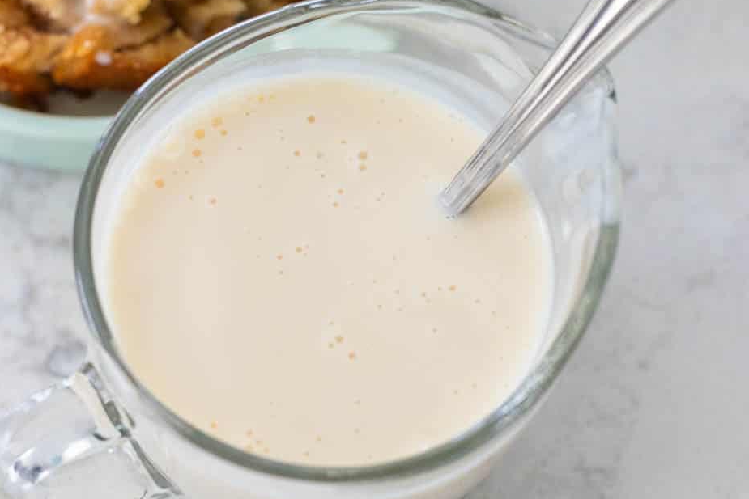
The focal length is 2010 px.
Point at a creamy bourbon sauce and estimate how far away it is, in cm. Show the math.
Location: (323, 271)
Edges: (98, 225), (545, 322)
Size in pixels = √((545 - 98)² + (322 - 225)²) = 457 px
Physical size ≈ 8.0 cm
Distance from the camera = focal length × physical size / size in pixels = 2010 × 8.0 / 457 = 35.2 cm
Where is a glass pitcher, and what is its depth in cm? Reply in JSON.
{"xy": [248, 489], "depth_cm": 33.3}
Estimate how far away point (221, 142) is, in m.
0.37
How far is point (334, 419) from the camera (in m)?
0.34
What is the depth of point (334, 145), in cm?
36.6
